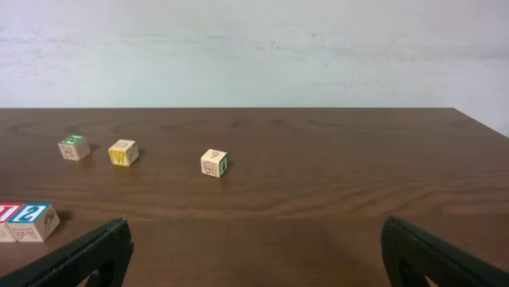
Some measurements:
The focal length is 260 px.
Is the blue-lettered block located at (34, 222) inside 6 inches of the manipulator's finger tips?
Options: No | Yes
No
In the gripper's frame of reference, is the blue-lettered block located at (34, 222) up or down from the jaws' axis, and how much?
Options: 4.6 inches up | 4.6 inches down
4.6 inches down
